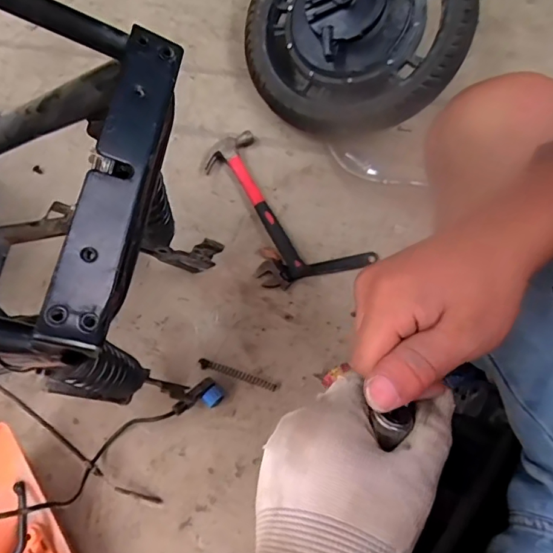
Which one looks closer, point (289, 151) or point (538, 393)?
point (538, 393)

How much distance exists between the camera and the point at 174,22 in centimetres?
101.4

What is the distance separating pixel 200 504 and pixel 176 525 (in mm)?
41

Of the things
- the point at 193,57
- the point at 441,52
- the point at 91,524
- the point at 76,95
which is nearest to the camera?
the point at 76,95

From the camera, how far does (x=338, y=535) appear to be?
0.691 ft

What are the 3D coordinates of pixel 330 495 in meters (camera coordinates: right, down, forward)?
(0.024, 0.099, 0.217)

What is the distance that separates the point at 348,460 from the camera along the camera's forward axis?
223 millimetres

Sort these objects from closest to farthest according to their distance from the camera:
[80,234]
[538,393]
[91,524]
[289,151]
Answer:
1. [80,234]
2. [538,393]
3. [91,524]
4. [289,151]

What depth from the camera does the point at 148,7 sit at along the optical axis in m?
1.018

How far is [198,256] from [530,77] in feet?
1.596

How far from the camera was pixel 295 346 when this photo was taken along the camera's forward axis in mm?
739

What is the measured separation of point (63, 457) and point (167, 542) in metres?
0.193

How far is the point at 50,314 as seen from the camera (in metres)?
0.236

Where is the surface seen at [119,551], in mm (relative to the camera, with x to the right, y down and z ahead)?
(-213, 373, 650)

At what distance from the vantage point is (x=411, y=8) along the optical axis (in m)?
0.813

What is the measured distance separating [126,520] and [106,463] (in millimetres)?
80

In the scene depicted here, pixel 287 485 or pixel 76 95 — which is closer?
pixel 287 485

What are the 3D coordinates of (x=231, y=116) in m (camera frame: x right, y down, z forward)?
(-0.090, -0.315, 0.907)

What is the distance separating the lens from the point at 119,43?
0.304 metres

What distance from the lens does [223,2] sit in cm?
100.7

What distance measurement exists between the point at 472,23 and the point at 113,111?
2.472ft

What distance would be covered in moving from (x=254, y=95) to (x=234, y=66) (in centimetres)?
10.7

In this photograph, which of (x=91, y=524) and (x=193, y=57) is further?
(x=193, y=57)
